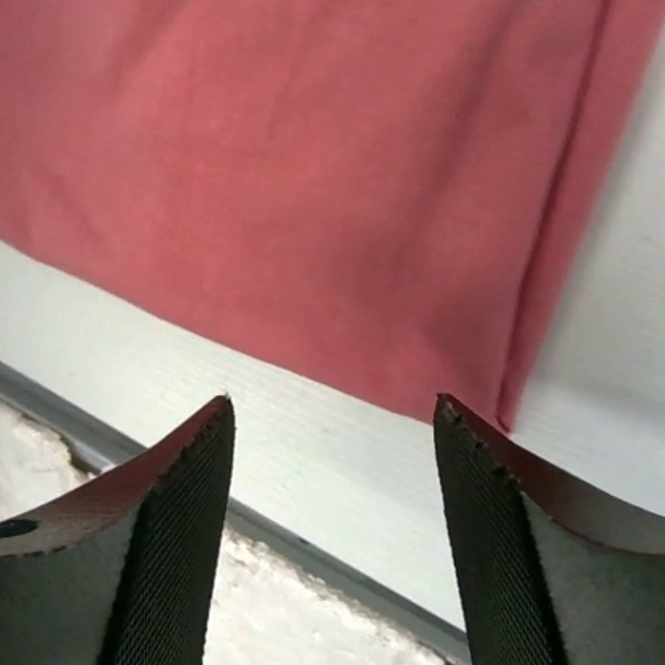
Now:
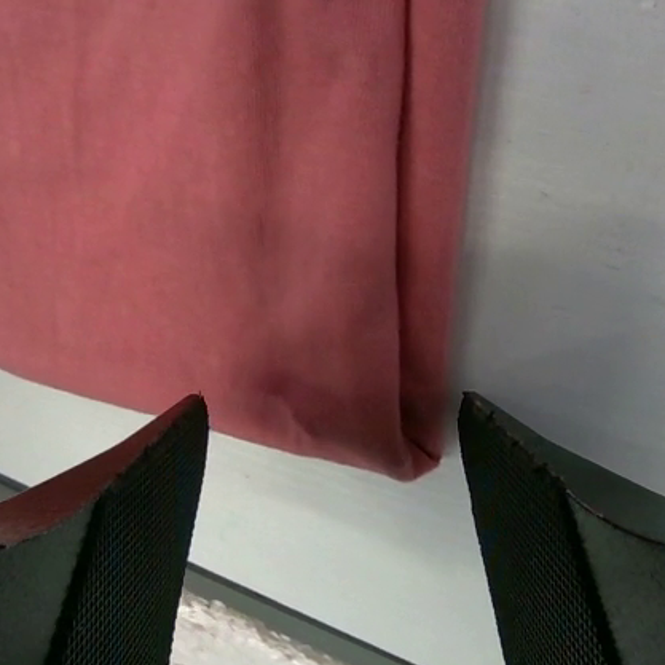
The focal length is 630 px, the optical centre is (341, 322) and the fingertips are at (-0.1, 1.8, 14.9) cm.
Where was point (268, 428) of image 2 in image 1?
[375, 388]
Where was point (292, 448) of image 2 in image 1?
[393, 407]
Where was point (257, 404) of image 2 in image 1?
[370, 368]
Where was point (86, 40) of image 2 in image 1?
[306, 54]
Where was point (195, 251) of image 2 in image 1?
[350, 233]
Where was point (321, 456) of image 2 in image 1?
[418, 418]
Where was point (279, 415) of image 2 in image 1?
[384, 378]
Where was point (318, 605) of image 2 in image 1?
[358, 554]
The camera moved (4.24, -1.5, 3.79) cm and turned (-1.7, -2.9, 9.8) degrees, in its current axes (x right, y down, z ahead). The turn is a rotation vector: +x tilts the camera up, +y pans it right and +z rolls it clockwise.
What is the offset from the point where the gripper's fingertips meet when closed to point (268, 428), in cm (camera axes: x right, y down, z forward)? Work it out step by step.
Same point in image 1: (375, 388)
Lens distortion: small
Without the rotation = (375, 388) rotated by (1.7, 2.9, -9.8) degrees = (416, 360)
Shift in x = 416 - 268 = 148 px
Pixels from centre = 416 - 341 = 75 px
Depth = (focal length · move right - pixels from centre · move ahead) / shift = (630 · 4.24 - 75 · 3.79) / 148 = (2671.2 - 284.25) / 148 = 2386.95 / 148 = 16.1 cm
Right of the camera = (x - centre x) · depth / focal length = (268 - 341) · 16.1 / 630 = -1.9 cm
Down from the camera = (y - centre y) · depth / focal length = (428 - 322) · 16.1 / 630 = 2.7 cm
Offset = (right, down, depth) - fingertips = (-1.9, 2.7, 16.1) - (-0.1, 1.8, 14.9) = (-1.8, 0.9, 1.2) cm
Is that point where the fingertips would close? maybe
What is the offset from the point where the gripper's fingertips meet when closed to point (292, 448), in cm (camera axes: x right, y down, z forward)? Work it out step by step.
Same point in image 1: (393, 407)
Lens distortion: small
Without the rotation = (393, 407) rotated by (1.7, 2.9, -9.8) degrees = (437, 376)
Shift in x = 437 - 292 = 145 px
Pixels from centre = 437 - 341 = 96 px
Depth = (focal length · move right - pixels from centre · move ahead) / shift = (630 · 4.24 - 96 · 3.79) / 145 = (2671.2 - 363.84) / 145 = 2307.36 / 145 = 15.9 cm
Right of the camera = (x - centre x) · depth / focal length = (292 - 341) · 15.9 / 630 = -1.2 cm
Down from the camera = (y - centre y) · depth / focal length = (448 - 322) · 15.9 / 630 = 3.2 cm
Offset = (right, down, depth) - fingertips = (-1.2, 3.2, 15.9) - (-0.1, 1.8, 14.9) = (-1.1, 1.4, 1.0) cm
Is that point where the fingertips would close? maybe
